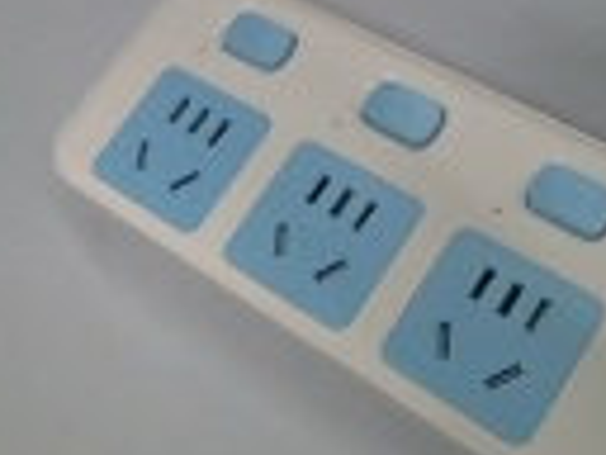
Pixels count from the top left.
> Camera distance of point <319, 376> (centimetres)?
around 25.0 centimetres
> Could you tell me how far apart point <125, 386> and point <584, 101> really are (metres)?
around 0.134 metres
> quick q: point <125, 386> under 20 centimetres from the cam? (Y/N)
N
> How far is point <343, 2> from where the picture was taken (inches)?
around 11.2 inches
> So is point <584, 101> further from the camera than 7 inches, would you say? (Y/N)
Y
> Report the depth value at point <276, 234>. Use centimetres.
around 23.3 centimetres
